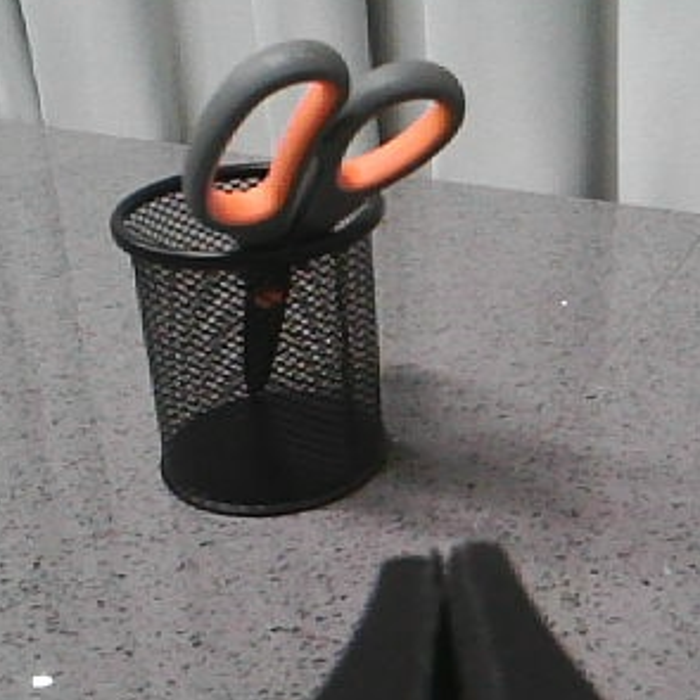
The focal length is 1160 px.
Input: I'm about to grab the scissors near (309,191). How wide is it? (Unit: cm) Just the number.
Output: 7.8
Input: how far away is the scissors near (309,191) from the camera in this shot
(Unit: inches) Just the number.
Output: 13.4
